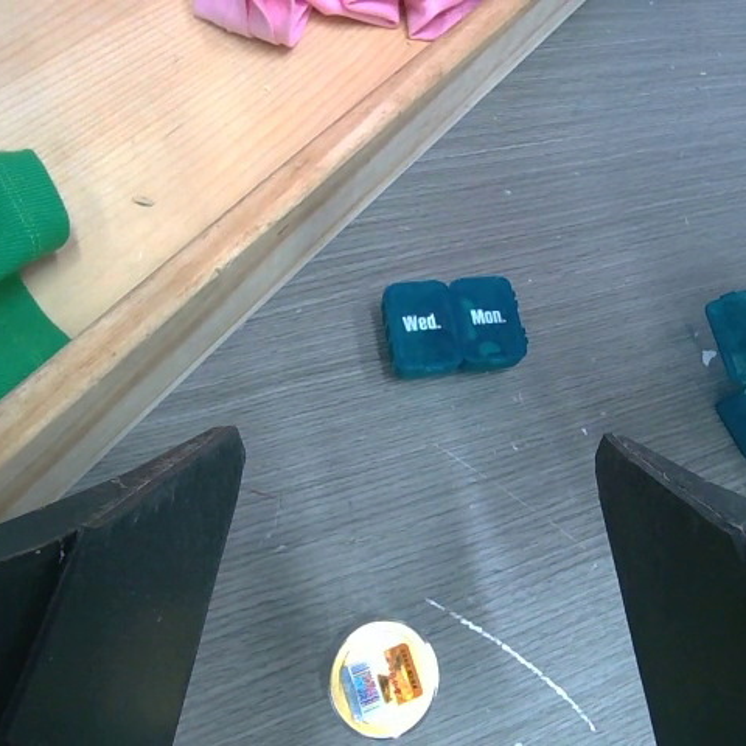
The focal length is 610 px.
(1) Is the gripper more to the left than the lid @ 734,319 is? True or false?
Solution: true
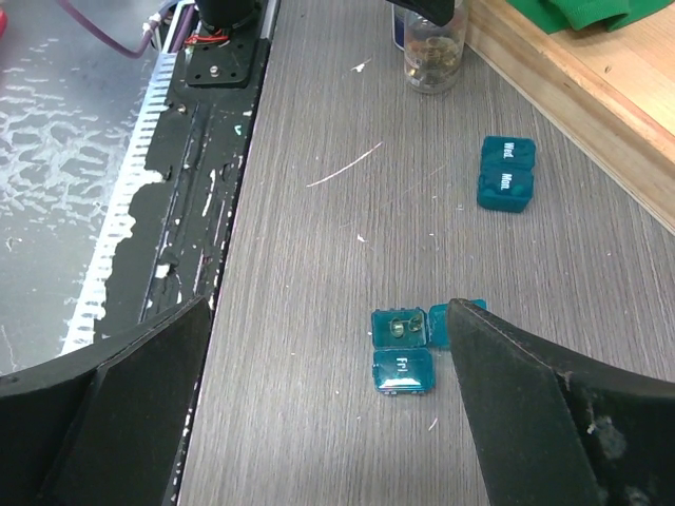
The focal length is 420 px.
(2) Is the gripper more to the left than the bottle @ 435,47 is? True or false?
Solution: true
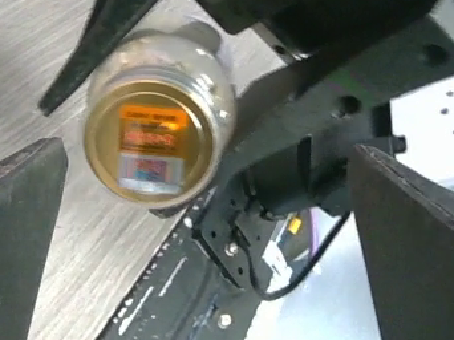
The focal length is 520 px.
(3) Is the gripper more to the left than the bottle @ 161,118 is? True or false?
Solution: false
